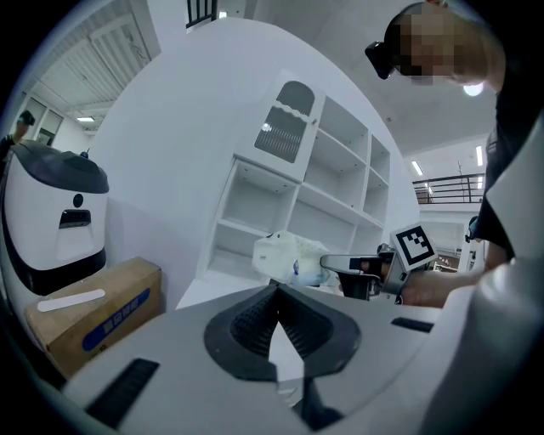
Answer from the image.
distance from the pack at (287, 256) to the surface at (240, 247) is roughly 0.556 meters
Along the camera's viewing axis, the pack at (287, 256) is 0.198 meters out.
Of the surface at (206, 219) and the surface at (341, 219), the more remote from the camera is the surface at (341, 219).
The z-distance from the camera to the surface at (197, 269) is 0.436 meters.
Relative to the surface at (291, 172), the surface at (240, 247) is further back by 0.201 meters.
